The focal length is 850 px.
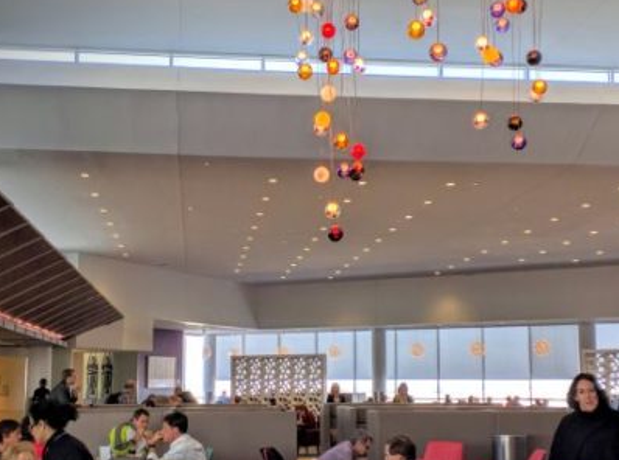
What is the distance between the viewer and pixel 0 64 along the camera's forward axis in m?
11.3

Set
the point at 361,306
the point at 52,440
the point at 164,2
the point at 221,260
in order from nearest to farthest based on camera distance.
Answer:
the point at 52,440
the point at 164,2
the point at 221,260
the point at 361,306

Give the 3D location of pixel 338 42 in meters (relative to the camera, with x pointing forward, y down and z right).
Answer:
(13.18, -2.81, 0.43)

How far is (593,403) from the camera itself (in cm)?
546

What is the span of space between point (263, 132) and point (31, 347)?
1023cm

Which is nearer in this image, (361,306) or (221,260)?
(221,260)

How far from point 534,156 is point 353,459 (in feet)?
18.1

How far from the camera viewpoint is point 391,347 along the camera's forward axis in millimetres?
27440

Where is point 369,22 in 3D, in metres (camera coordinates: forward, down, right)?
(12.25, -2.88, 0.83)

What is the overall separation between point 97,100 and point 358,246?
962 cm

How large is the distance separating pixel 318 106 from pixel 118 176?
3541 millimetres

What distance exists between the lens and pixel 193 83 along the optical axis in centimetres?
1163

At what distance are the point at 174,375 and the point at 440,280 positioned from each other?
29.8 ft

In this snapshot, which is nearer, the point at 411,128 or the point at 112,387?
the point at 411,128

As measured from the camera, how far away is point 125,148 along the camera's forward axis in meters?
11.8

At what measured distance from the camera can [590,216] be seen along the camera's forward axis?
16514 millimetres

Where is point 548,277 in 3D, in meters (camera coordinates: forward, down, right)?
(24.10, 1.35, 6.68)

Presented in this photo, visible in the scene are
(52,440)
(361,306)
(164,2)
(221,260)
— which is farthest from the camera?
(361,306)

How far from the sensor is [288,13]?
12.1 m

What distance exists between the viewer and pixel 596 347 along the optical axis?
2518 centimetres

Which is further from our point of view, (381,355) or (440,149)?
(381,355)

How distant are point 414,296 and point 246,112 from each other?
48.8ft

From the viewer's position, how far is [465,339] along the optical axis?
26.7 metres
